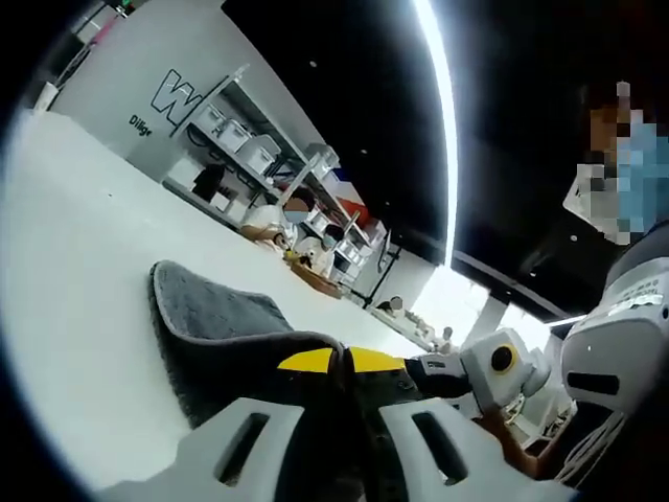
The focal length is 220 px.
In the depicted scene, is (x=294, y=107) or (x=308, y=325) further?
(x=294, y=107)

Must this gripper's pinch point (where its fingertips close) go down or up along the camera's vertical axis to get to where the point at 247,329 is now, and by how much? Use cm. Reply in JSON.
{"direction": "down", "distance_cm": 6.4}

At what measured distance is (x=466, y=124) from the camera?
6.715ft

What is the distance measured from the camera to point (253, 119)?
215.1cm

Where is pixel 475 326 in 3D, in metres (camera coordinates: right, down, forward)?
(3.651, 2.009, 4.794)

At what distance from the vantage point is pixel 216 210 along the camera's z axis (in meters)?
2.200

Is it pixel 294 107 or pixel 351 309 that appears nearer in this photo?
pixel 351 309

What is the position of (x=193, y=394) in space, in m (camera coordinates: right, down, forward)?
(-0.117, 0.116, 0.121)

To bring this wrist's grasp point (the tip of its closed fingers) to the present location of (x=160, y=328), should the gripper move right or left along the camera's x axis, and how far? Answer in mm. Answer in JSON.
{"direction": "left", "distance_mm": 165}

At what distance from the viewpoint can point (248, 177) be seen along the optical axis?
2.609m

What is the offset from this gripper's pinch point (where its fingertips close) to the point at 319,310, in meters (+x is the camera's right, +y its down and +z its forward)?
(-0.067, 0.167, 0.672)

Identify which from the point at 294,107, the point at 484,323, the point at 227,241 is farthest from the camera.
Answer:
the point at 484,323

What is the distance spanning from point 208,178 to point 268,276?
6.689 ft

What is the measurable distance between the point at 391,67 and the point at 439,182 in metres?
2.108

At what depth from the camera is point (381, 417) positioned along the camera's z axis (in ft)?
0.166

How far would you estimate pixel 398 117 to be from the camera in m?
2.539

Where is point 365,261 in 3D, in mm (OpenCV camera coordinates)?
(668, 260, 5374)

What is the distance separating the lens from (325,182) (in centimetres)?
318.9

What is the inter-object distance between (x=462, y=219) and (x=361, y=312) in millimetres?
3413

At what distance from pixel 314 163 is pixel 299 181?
0.334 meters

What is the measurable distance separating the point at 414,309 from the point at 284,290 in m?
5.427

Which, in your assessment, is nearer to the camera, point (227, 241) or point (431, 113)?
point (227, 241)

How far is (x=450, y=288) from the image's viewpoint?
5.451m

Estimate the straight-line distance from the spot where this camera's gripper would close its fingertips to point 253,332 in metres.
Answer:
0.219

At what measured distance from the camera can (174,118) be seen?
1568 millimetres

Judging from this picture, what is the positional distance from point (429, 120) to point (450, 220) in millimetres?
1760

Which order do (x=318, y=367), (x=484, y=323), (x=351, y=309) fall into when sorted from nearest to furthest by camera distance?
(x=318, y=367) < (x=351, y=309) < (x=484, y=323)
